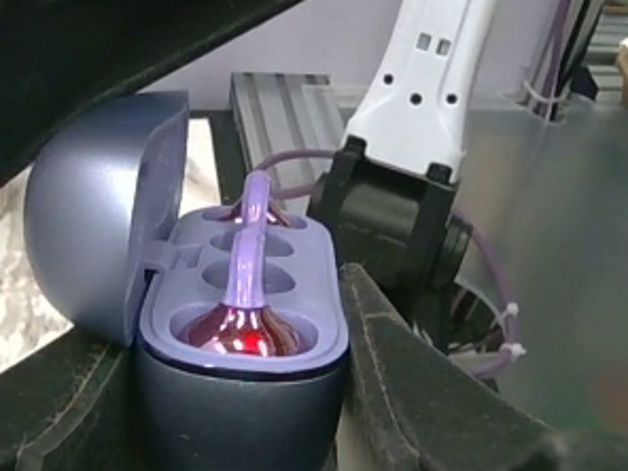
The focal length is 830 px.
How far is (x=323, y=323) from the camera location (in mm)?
103

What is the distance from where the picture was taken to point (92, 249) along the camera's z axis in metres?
0.095

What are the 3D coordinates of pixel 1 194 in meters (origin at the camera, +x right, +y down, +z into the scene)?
(-0.216, -0.029, 0.566)

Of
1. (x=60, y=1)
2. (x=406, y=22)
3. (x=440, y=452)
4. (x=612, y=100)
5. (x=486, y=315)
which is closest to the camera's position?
(x=440, y=452)

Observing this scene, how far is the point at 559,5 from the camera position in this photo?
2.431ft

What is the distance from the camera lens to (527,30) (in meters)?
0.766

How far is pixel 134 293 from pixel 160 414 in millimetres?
15

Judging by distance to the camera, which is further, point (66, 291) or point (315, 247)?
point (315, 247)

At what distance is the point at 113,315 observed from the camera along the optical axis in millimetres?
96

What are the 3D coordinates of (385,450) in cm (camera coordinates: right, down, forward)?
(0.6, 1.8, 7.2)

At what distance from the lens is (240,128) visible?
71.0cm

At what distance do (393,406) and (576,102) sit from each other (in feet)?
2.614

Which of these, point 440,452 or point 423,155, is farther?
point 423,155

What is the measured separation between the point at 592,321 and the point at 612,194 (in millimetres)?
165

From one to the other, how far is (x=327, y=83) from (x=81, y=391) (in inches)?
27.57

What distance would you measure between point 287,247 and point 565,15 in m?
0.688

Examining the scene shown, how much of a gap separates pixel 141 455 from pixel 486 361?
46.1 centimetres

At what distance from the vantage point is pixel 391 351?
0.099m

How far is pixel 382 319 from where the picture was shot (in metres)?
0.112

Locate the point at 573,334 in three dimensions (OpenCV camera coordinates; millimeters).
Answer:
(179, 68, 586)

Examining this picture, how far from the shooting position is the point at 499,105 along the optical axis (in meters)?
0.798

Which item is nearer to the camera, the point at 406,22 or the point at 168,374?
the point at 168,374

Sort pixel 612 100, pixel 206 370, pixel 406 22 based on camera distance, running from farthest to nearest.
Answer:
pixel 612 100 > pixel 406 22 > pixel 206 370
